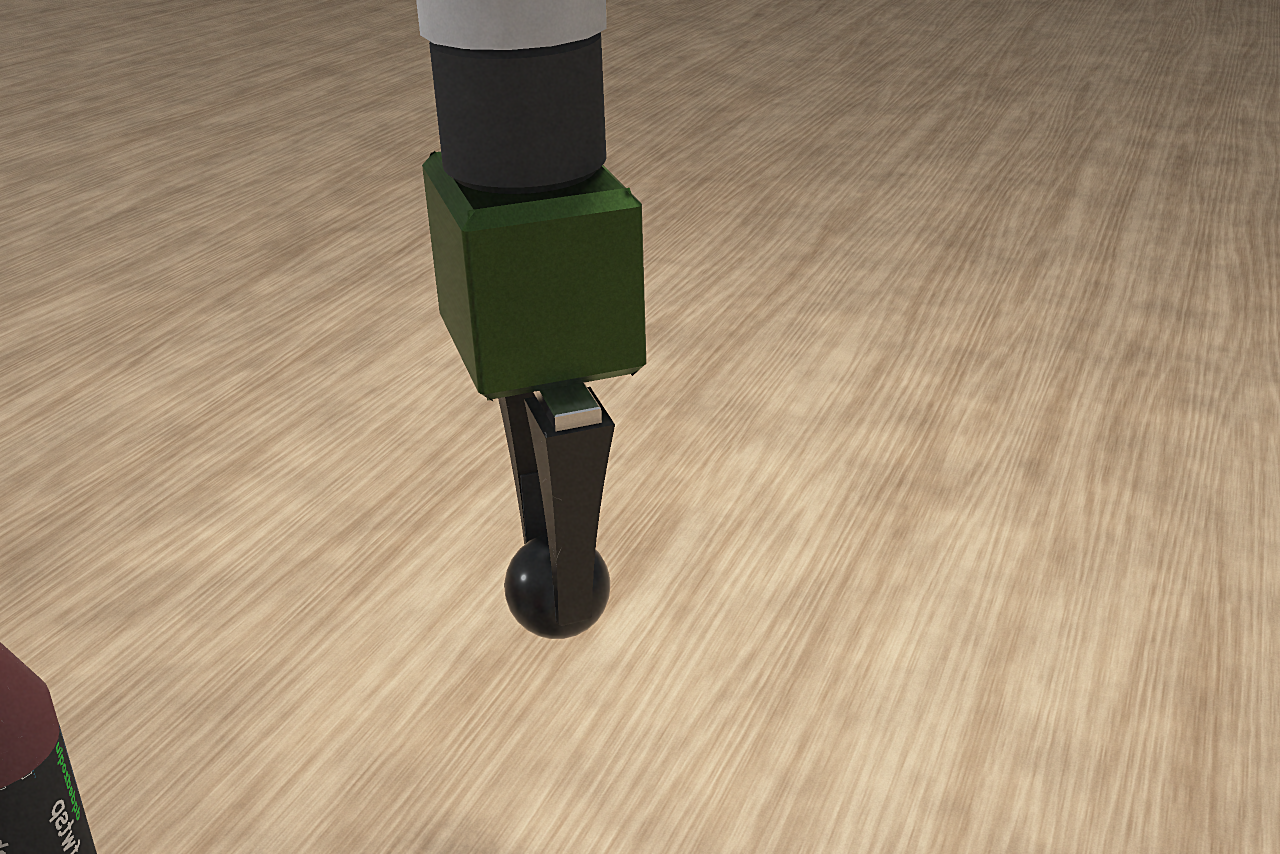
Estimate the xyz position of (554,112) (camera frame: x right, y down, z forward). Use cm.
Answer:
(-2.5, -9.1, 36.8)

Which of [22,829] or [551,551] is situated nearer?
[551,551]

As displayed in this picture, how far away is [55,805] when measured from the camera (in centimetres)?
50.0

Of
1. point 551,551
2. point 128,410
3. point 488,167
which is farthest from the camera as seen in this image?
point 128,410

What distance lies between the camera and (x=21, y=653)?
0.70 metres

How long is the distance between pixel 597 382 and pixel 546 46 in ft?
2.10

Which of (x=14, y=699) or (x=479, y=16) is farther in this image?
(x=14, y=699)

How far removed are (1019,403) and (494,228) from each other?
2.219ft

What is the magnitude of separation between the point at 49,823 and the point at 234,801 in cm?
11.6

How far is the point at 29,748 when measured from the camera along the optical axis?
1.580 feet

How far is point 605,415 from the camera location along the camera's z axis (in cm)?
40.2

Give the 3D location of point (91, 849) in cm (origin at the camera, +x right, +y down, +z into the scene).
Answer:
(-22.8, 17.6, 53.1)

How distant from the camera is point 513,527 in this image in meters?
0.81

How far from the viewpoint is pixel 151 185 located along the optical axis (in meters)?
1.43

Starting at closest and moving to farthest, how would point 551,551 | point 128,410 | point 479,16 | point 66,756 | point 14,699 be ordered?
1. point 479,16
2. point 551,551
3. point 14,699
4. point 66,756
5. point 128,410

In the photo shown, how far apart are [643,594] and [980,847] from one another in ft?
0.81

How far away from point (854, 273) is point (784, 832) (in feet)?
2.29

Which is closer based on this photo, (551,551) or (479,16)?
(479,16)

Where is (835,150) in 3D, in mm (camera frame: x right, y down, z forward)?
(235, -333, 1535)

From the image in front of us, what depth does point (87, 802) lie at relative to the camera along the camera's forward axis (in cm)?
60.6

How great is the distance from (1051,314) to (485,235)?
83.9 centimetres

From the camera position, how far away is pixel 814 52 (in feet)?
6.55

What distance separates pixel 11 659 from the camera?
0.48 m
